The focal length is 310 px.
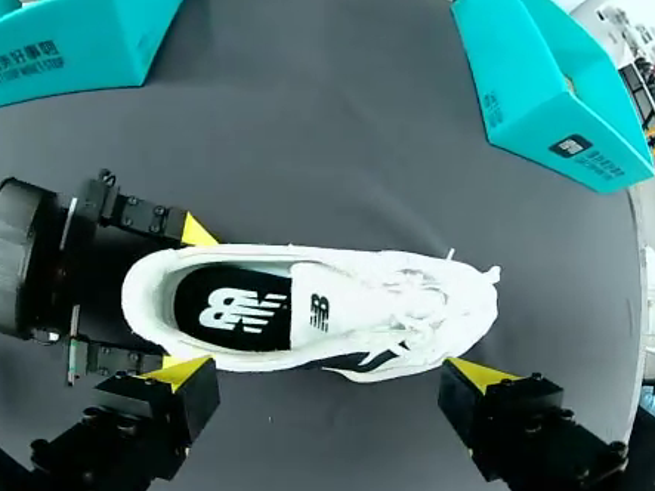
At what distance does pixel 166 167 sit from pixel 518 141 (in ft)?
1.332

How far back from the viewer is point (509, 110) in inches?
12.00

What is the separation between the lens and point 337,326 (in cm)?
17.7

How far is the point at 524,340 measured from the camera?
31.7 cm

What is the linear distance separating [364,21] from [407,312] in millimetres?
373

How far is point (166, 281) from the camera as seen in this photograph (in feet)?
0.560

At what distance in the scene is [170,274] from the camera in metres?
0.172

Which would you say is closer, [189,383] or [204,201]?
[189,383]

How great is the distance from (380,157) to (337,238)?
0.097m

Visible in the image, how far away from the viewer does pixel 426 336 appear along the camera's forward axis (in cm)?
21.2

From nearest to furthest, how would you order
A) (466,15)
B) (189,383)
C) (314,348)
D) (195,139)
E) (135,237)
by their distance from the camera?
(189,383) → (314,348) → (135,237) → (195,139) → (466,15)

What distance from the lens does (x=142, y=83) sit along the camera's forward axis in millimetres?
250

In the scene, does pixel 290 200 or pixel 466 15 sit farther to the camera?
pixel 466 15

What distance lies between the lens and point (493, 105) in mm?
332

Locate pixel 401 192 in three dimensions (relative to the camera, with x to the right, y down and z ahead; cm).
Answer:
(7.4, -5.2, 30.0)

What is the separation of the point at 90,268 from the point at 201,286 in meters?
0.123

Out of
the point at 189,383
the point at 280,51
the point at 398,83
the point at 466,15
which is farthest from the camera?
the point at 466,15

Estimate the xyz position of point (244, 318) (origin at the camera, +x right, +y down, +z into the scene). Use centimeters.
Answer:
(-5.7, 5.0, 20.5)

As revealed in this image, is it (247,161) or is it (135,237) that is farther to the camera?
(247,161)

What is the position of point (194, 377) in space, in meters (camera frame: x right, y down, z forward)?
(-0.042, 0.041, 0.084)

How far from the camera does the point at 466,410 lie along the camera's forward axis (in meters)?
0.086

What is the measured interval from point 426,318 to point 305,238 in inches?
4.81

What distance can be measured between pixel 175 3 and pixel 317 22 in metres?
0.181
